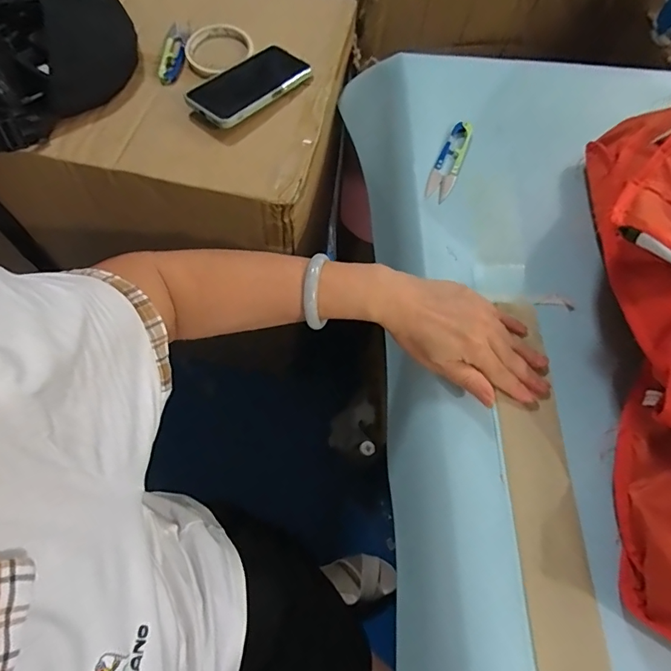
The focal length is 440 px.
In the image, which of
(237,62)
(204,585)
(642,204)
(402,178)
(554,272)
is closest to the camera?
(642,204)

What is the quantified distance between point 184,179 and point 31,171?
16.8 centimetres

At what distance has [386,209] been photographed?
51.1 cm

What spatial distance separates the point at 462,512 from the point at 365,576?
0.655 m

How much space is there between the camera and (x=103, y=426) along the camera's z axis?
0.792ft

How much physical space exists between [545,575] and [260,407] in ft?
2.282

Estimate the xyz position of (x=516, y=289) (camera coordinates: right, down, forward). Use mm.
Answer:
(184, -47, 443)

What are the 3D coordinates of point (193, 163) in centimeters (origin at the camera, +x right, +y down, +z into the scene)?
(-16.8, -20.4, 51.5)

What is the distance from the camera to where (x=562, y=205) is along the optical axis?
1.589 feet

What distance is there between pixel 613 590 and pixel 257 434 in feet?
2.390

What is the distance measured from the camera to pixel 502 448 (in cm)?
37.6

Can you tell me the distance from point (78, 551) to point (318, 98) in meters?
0.554

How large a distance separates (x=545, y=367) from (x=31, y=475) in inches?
15.33

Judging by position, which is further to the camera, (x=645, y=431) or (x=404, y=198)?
(x=404, y=198)

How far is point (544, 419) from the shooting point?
39.2cm

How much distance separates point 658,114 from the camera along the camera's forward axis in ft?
1.533

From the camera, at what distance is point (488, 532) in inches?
13.99

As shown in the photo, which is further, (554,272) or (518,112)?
(518,112)

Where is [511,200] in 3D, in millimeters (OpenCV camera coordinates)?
(195, -150, 485)

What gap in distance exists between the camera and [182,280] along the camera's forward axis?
0.358 metres

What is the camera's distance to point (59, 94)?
50.0 cm

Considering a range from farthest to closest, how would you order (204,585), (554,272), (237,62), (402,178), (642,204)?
1. (237,62)
2. (402,178)
3. (554,272)
4. (204,585)
5. (642,204)

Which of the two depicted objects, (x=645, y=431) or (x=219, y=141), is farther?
(x=219, y=141)
